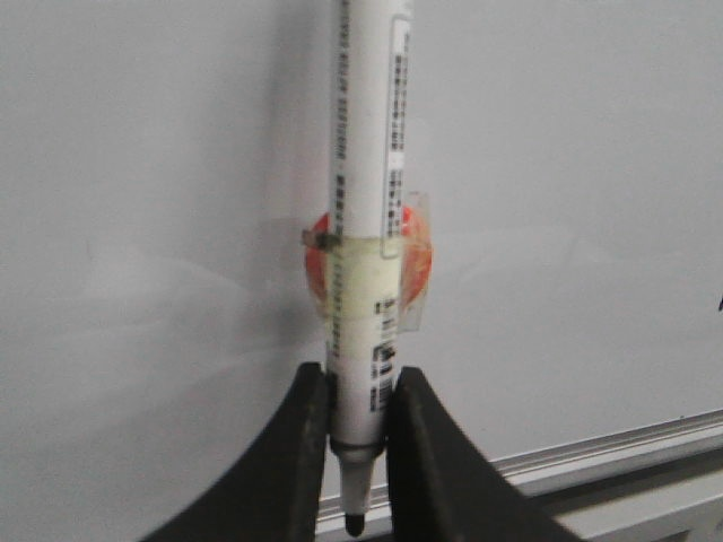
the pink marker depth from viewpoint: Not in view.
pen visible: Yes.
